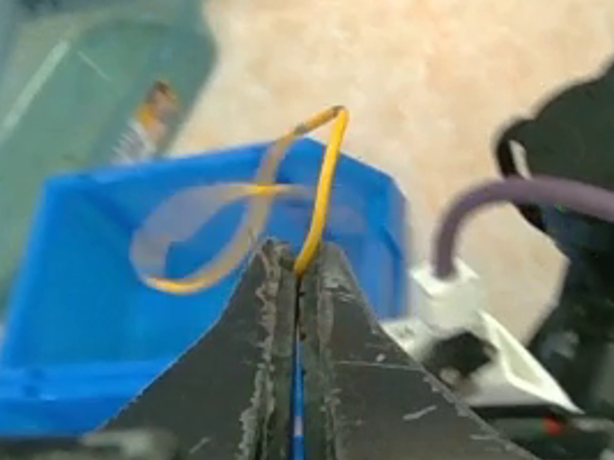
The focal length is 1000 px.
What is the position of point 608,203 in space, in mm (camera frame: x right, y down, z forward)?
(100, -9, 330)

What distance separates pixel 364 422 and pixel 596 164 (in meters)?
0.283

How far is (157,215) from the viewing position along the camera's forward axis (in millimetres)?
697

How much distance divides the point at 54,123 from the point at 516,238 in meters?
0.460

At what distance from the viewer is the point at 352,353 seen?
0.326 feet

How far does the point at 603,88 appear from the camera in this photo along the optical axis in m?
0.360

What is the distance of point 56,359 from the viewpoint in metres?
0.669

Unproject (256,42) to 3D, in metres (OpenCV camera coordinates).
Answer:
(-0.044, -0.162, 0.845)

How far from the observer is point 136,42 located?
91.1cm

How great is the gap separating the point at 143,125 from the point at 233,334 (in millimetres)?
686

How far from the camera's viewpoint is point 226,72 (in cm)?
84.0

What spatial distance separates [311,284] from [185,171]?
53.5 cm

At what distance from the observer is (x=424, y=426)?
0.268 ft

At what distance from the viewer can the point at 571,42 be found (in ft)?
2.326

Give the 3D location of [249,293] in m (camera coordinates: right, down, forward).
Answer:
(-0.007, 0.007, 0.120)

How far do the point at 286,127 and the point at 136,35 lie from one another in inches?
8.65

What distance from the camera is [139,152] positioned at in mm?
776

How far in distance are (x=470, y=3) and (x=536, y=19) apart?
5.9 centimetres
